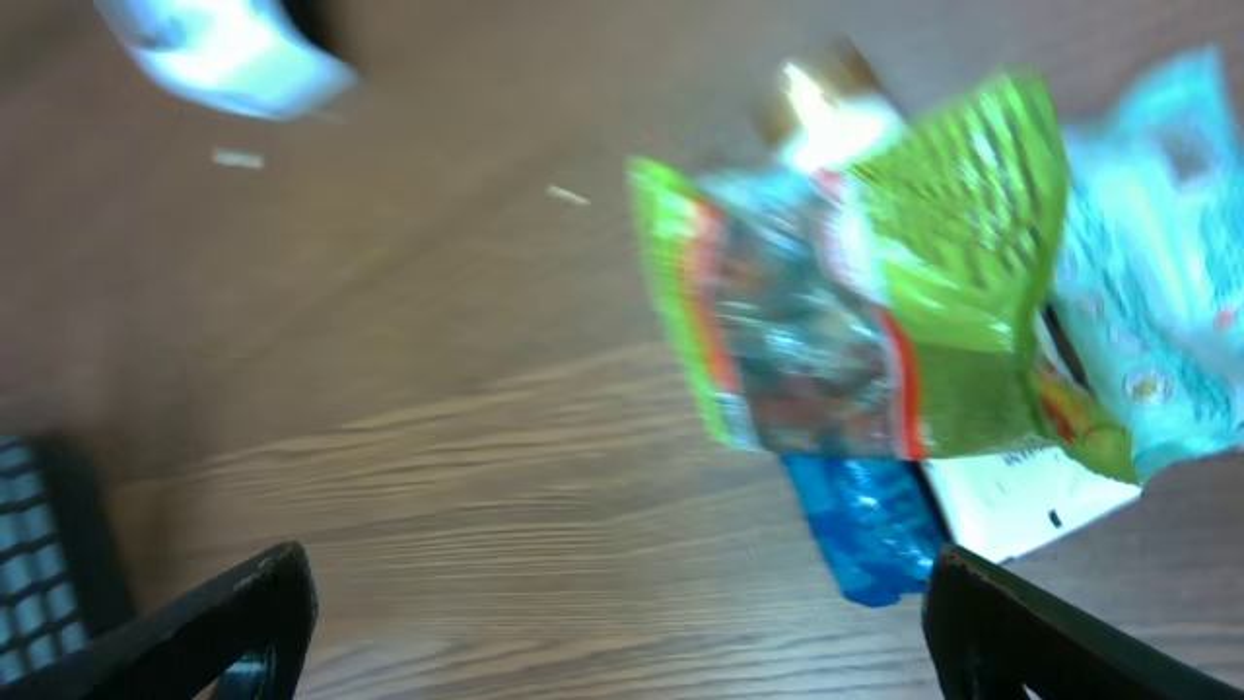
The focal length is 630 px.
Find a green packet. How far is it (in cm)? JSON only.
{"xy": [848, 282], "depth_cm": 21.8}
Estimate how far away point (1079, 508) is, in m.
0.251
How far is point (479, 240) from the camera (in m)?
0.368
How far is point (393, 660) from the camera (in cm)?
45.6
